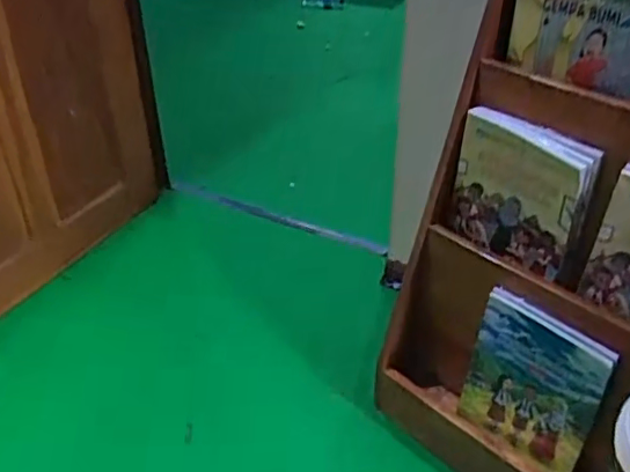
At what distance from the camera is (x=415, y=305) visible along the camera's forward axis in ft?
4.025

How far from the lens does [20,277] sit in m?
1.557

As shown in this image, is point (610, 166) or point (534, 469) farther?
point (534, 469)

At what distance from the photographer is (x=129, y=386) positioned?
1480mm

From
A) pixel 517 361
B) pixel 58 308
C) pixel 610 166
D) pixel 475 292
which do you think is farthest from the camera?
pixel 58 308

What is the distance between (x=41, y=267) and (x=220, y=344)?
0.470 m

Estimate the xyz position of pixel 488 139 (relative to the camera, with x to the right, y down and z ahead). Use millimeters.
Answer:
(261, -146, 1000)

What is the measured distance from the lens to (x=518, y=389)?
1.060 meters

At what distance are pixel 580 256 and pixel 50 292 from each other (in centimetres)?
108.7

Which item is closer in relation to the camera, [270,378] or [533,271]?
[533,271]

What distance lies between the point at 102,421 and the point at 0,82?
741mm

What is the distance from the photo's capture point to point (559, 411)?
1023mm

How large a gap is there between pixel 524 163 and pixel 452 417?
0.474 metres

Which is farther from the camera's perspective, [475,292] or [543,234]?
[475,292]

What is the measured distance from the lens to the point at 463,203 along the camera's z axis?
1.085m

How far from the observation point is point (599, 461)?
39.17 inches

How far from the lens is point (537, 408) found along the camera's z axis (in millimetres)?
1050

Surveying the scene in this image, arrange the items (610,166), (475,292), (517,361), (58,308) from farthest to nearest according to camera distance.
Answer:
(58,308)
(475,292)
(517,361)
(610,166)

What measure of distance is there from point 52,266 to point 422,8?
1.046 m

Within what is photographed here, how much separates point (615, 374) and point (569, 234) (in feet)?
0.673

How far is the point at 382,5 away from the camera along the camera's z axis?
2.698 m

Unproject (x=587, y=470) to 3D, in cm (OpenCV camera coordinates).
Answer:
(41.7, 35.9, 101.4)

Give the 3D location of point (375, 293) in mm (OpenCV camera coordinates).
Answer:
(147, 139, 1609)
